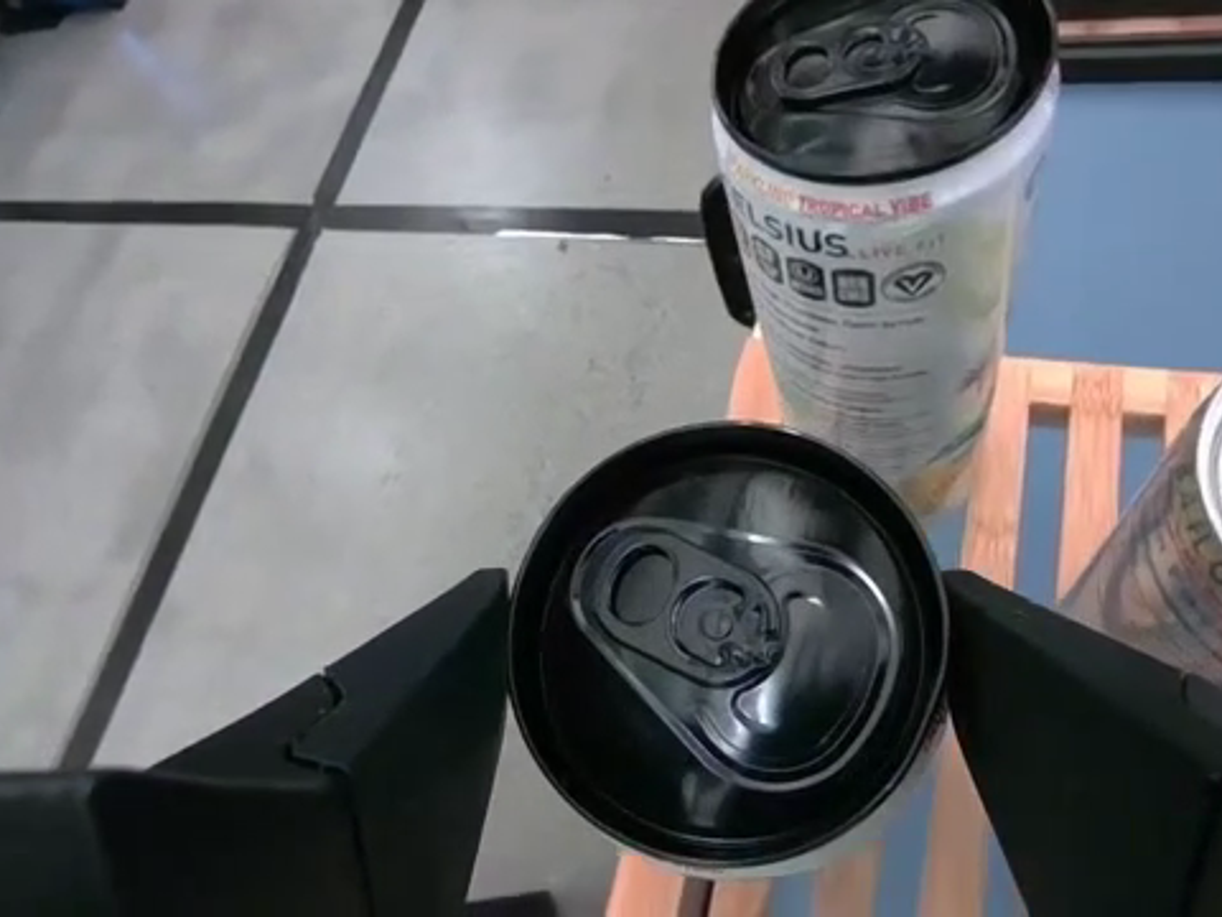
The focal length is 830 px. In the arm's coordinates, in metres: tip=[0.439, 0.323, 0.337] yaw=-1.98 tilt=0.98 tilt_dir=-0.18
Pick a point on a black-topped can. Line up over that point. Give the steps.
Black-topped can: pixel (724, 632)
Where the gripper would land: (726, 610)
Error right in the image ≈ 0.002 m
Error up in the image ≈ -0.008 m
Image right, in the arm's axes = (cos(yaw), sin(yaw)) = (cos(-1.98), sin(-1.98)) = (-0.398, -0.917)
Image up, in the arm's axes = (-sin(yaw), cos(yaw)) = (0.917, -0.398)
Move = error right × image right + error up × image up = 0.002 × (-0.398, -0.917) + (-0.008) × (0.917, -0.398) = (-0.008, 0.001) m
Goal = tip + move = (0.439, 0.323) + (-0.008, 0.001) = (0.431, 0.324) m
Length of the move = √((-0.008)² + 0.001²) = 0.008 m
Lined up before moving (within 0.02 m)? 0.008 < 0.02, so yes
